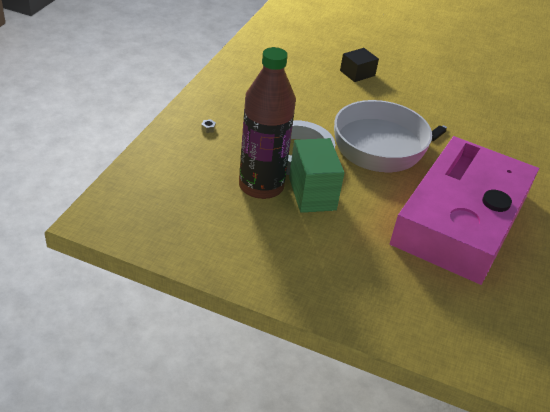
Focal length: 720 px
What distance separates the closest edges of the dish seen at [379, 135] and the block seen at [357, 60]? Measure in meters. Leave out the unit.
0.103
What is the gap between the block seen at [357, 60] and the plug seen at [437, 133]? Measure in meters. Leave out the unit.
0.165
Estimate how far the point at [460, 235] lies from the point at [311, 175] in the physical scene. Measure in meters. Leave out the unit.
0.198
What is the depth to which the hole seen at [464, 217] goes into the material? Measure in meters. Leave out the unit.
0.004
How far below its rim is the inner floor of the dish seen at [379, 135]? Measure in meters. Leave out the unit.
0.028
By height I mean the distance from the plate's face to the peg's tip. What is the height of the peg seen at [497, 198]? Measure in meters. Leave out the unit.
0.007
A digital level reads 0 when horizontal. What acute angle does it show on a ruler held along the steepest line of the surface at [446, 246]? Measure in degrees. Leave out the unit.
90
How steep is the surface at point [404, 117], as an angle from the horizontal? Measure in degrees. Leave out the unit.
77
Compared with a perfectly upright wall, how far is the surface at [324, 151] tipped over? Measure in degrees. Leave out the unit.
90
